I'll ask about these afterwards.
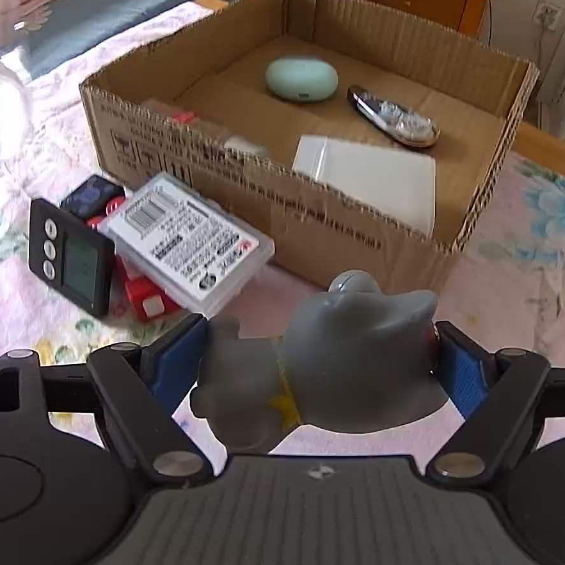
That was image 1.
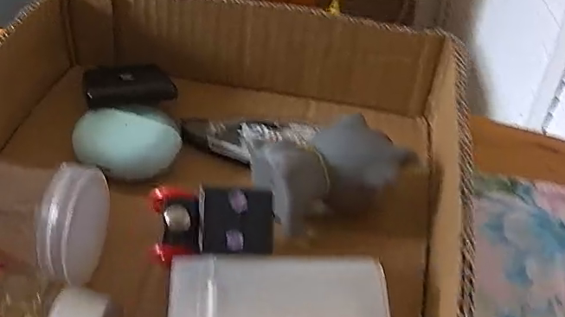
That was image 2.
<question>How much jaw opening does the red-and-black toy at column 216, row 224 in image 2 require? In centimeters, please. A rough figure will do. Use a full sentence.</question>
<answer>The red-and-black toy at column 216, row 224 in image 2 measures 3 cm across.</answer>
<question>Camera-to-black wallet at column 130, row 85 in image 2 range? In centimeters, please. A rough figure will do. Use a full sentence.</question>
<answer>The distance from the camera to the black wallet at column 130, row 85 in image 2 is 35 cm.</answer>
